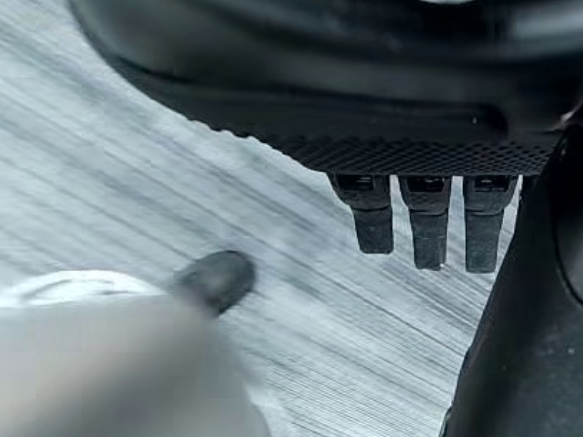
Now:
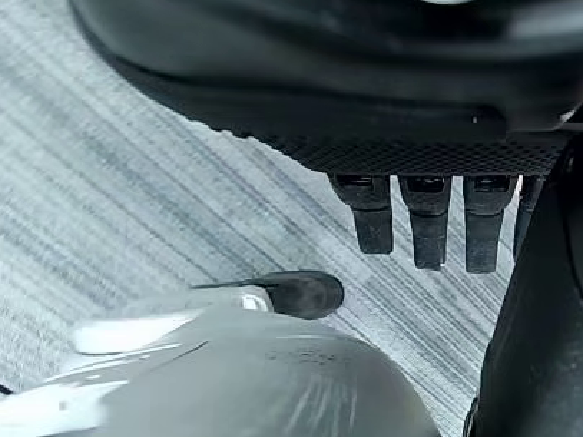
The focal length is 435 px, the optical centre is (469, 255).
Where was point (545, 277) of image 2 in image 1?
on the gripper
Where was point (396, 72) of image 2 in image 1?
on the gripper
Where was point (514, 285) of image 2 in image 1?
on the gripper
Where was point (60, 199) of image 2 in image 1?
[87, 236]
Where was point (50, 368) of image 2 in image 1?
hidden
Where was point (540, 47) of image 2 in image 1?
on the gripper
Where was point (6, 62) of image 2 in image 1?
[9, 120]
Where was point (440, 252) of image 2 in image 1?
on the gripper
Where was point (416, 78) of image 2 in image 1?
on the gripper
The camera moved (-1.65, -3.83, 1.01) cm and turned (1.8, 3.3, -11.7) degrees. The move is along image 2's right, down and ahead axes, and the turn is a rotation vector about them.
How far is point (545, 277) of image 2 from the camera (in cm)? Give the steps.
In image 1: it moves with the camera, so can't triangulate
Estimated depth ≈ 6.2 cm
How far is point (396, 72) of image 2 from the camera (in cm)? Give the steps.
In image 1: it moves with the camera, so can't triangulate
Estimated depth ≈ 5.1 cm
